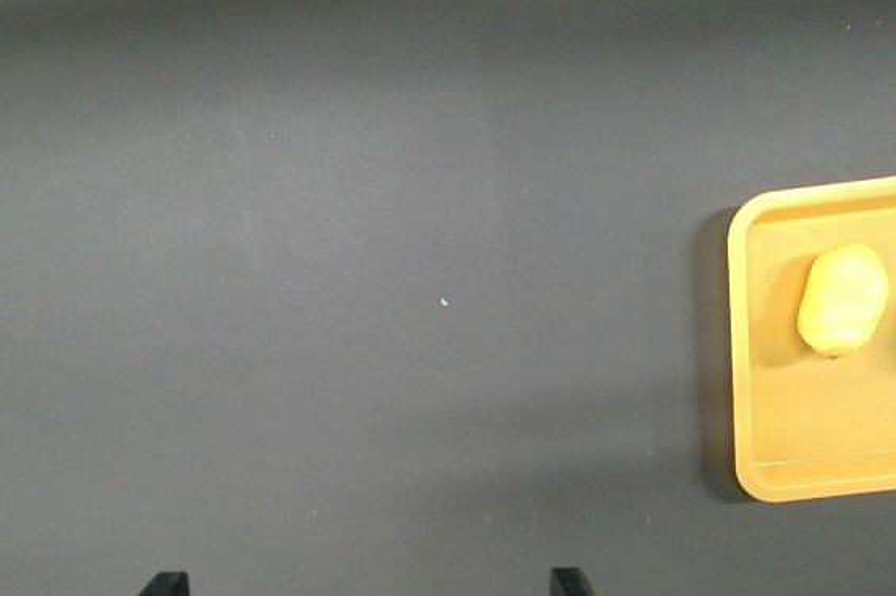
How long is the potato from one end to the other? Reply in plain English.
9.1 centimeters, roughly.
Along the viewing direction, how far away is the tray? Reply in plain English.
Roughly 54.4 centimeters from the viewpoint.
